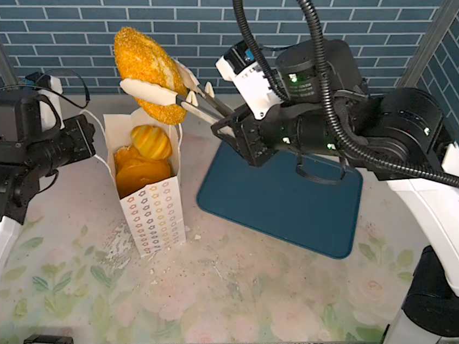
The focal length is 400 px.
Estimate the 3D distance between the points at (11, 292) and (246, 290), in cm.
50.7
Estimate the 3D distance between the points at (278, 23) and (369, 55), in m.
0.31
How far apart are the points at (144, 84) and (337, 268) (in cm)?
62.2
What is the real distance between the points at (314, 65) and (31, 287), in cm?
79.5
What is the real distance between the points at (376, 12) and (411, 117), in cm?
80.8
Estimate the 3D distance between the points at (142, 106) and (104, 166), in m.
0.16
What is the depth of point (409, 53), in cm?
116.4
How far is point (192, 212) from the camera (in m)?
0.99
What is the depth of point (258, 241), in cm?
94.1
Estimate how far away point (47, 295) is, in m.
0.86
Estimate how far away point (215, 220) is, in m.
0.98
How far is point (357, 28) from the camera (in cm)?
109.7
